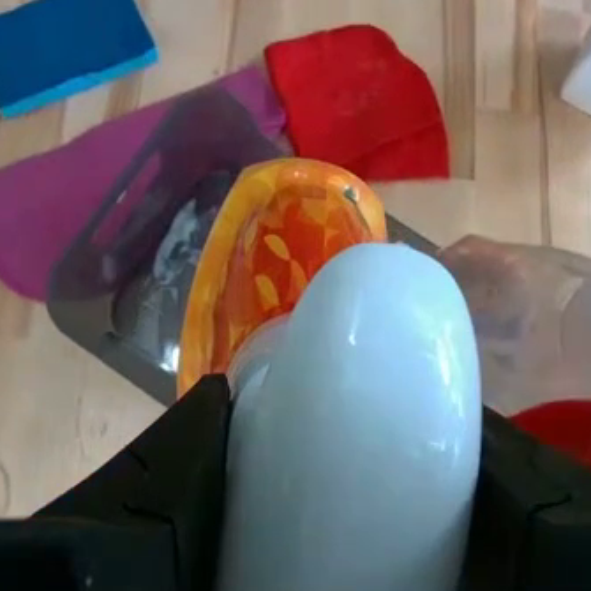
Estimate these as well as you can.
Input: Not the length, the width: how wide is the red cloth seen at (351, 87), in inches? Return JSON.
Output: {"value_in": 4.0}
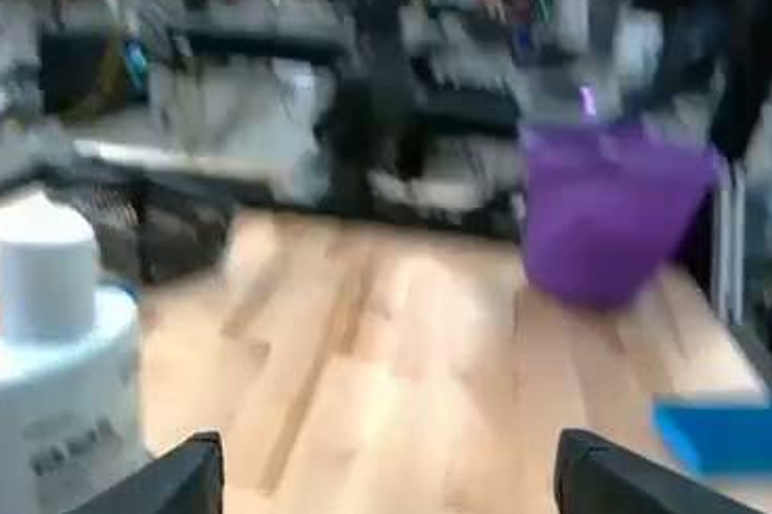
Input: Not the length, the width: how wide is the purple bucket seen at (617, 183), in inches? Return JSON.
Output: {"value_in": 5.0}
